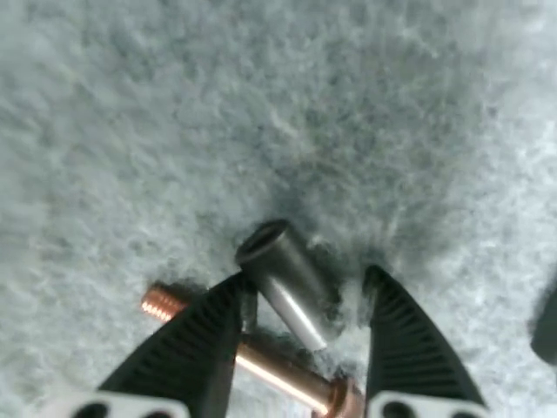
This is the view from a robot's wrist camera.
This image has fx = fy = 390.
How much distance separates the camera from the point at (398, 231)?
11.2 cm.

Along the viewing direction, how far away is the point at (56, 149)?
10.2 cm.

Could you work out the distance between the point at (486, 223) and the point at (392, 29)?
5.9 cm.

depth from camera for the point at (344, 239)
11.3 cm.

